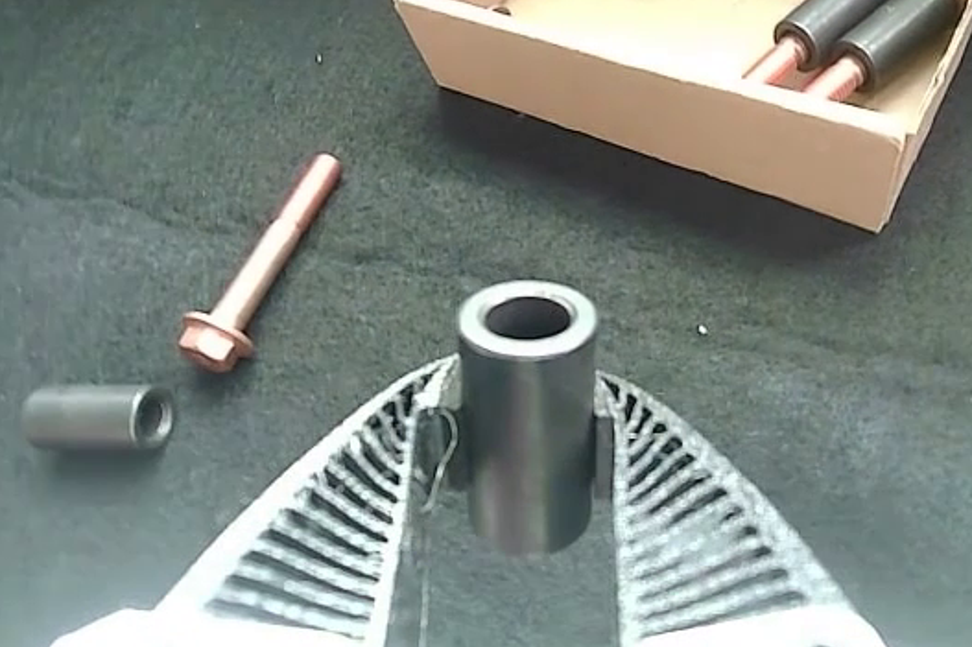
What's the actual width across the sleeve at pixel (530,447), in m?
Approx. 0.020 m.

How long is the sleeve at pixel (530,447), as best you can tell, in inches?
Approx. 1.6 in.

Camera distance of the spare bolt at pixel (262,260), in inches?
Approx. 10.0 in.

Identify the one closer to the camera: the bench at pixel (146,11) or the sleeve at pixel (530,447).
The sleeve.

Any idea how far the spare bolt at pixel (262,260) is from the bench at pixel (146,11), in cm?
Approx. 16.6 cm.

